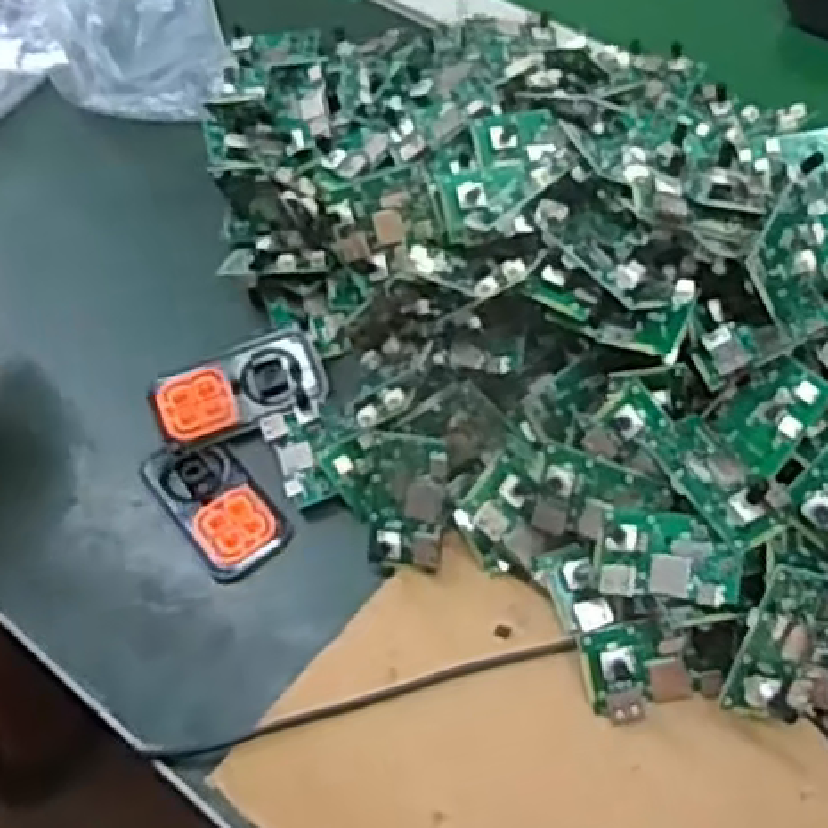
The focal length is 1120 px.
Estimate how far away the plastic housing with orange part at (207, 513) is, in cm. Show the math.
Endpoints: (168, 447), (258, 569)
Physical span ≈ 6.6 cm
Apparent span = √((258 - 168)² + (569 - 447)²) = 152 px
Distance from the camera = focal length · physical span / apparent span = 1120 · 6.6 / 152 = 48.6 cm
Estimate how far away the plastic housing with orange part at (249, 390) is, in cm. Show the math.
Endpoints: (158, 428), (323, 365)
Physical span ≈ 8.0 cm
Apparent span = √((323 - 158)² + (428 - 365)²) = 177 px
Distance from the camera = focal length · physical span / apparent span = 1120 · 8.0 / 177 = 50.6 cm
